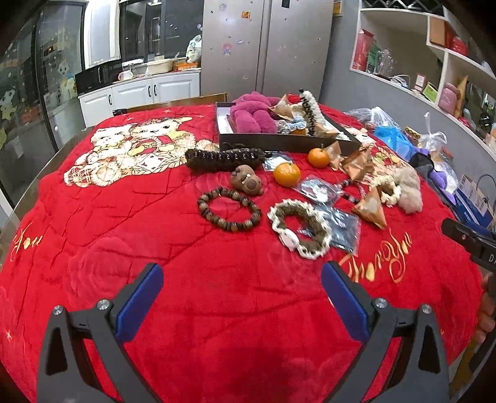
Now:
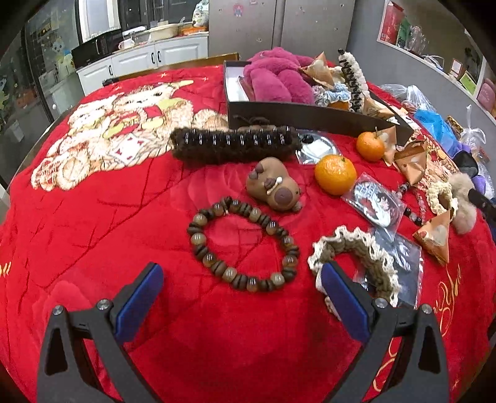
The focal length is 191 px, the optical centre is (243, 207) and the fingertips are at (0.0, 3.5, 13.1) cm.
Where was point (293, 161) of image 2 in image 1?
[261, 169]
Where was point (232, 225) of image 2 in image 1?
[222, 201]
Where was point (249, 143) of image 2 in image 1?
[232, 158]
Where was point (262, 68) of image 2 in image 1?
[242, 110]
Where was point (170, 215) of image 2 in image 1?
[186, 197]
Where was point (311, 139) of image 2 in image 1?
[270, 154]
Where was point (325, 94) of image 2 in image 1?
[286, 125]
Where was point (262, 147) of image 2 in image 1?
[240, 161]
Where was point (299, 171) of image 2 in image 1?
[264, 175]
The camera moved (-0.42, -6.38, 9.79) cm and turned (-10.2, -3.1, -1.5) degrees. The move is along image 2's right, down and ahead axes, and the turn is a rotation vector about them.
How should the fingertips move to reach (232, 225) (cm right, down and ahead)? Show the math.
Same point in image 1: (222, 201)
Lens distortion: small
Corrected for the turn = (222, 201) rotated by (10.2, 3.1, 1.5) degrees = (233, 166)
Shift in y = 166 - 225 = -59 px
Pixels from centre = 166 - 207 = -41 px
Depth = (focal length * move down - pixels from centre * move ahead) / shift = (191 * (-6.38) - (-41) * 9.79) / (-59) = (-1218.58 - (-401.39)) / (-59) = -817.19 / (-59) = 13.9 cm
Right of the camera = (x - centre x) * depth / focal length = (232 - 243) * 13.9 / 191 = -0.8 cm
Down from the camera = (y - centre y) * depth / focal length = (225 - 207) * 13.9 / 191 = 1.3 cm
From the fingertips = (right, down, depth) - fingertips = (-0.8, 1.3, 13.9) - (0.0, 3.5, 13.1) = (-0.8, -2.2, 0.8) cm
Between the fingers? no
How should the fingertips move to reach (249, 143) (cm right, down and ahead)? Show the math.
Same point in image 1: (232, 158)
Lens distortion: small
Corrected for the turn = (232, 158) rotated by (10.2, 3.1, 1.5) degrees = (244, 120)
Shift in y = 120 - 143 = -23 px
Pixels from centre = 120 - 207 = -87 px
Depth = (focal length * move down - pixels from centre * move ahead) / shift = (191 * (-6.38) - (-87) * 9.79) / (-23) = (-1218.58 - (-851.73)) / (-23) = -366.85 / (-23) = 16.0 cm
Right of the camera ≈ 0.5 cm
Down from the camera ≈ -5.6 cm
From the fingertips = (right, down, depth) - fingertips = (0.5, -5.6, 16.0) - (0.0, 3.5, 13.1) = (0.5, -9.1, 2.9) cm
Between the fingers? no
